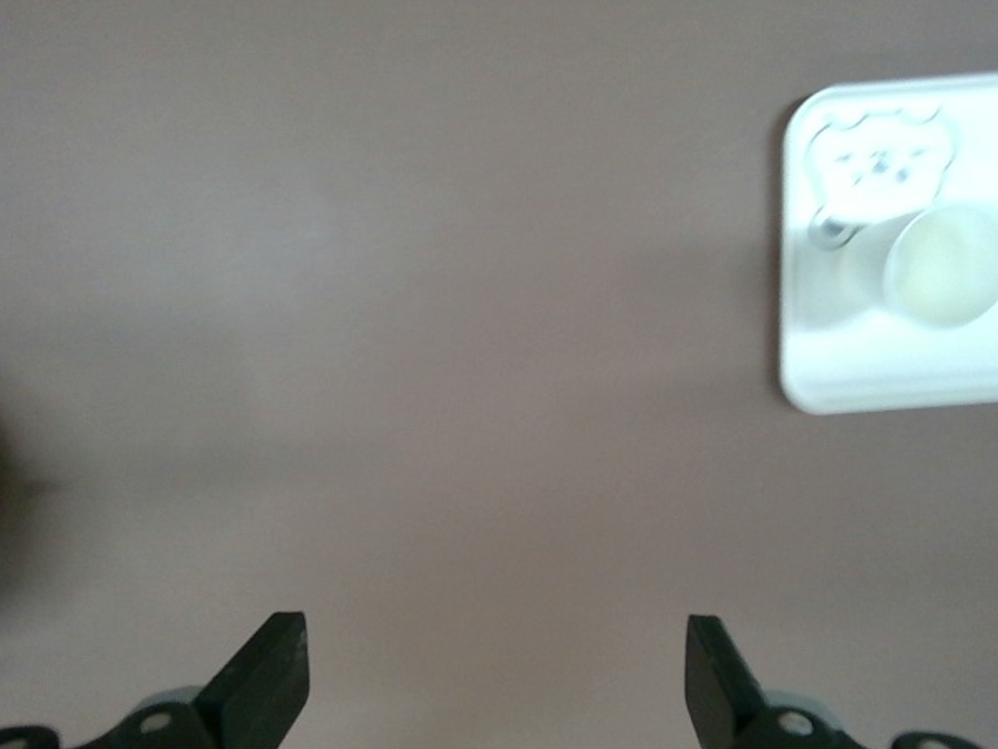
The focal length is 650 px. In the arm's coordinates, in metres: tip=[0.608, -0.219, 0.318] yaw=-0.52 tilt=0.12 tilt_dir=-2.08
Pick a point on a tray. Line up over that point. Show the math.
Tray: at (875, 153)
Spot straight below the gripper: (522, 400)
Error right in the image ≈ 0.247 m
Error up in the image ≈ 0.171 m
Image right, in the arm's axes = (cos(yaw), sin(yaw)) = (cos(-0.52), sin(-0.52)) = (0.868, -0.497)
Image up, in the arm's axes = (-sin(yaw), cos(yaw)) = (0.497, 0.868)
Move = error right × image right + error up × image up = 0.247 × (0.868, -0.497) + 0.171 × (0.497, 0.868) = (0.299, 0.026) m
New position = tip + move = (0.608, -0.219) + (0.299, 0.026) = (0.907, -0.193) m
Distance to move = √(0.299² + 0.026²) = 0.300 m
Lined up to begin with (within 0.02 m)? 0.300 ≥ 0.02, so no
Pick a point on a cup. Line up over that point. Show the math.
Cup: at (939, 264)
Spot straight below the gripper: (522, 400)
Error right in the image ≈ 0.282 m
Error up in the image ≈ 0.096 m
Image right, in the arm's axes = (cos(yaw), sin(yaw)) = (cos(-0.52), sin(-0.52)) = (0.868, -0.497)
Image up, in the arm's axes = (-sin(yaw), cos(yaw)) = (0.497, 0.868)
Move = error right × image right + error up × image up = 0.282 × (0.868, -0.497) + 0.096 × (0.497, 0.868) = (0.292, -0.057) m
New position = tip + move = (0.608, -0.219) + (0.292, -0.057) = (0.900, -0.276) m
Distance to move = √(0.292² + (-0.057)²) = 0.298 m
Lined up to begin with (within 0.02 m)? 0.298 ≥ 0.02, so no
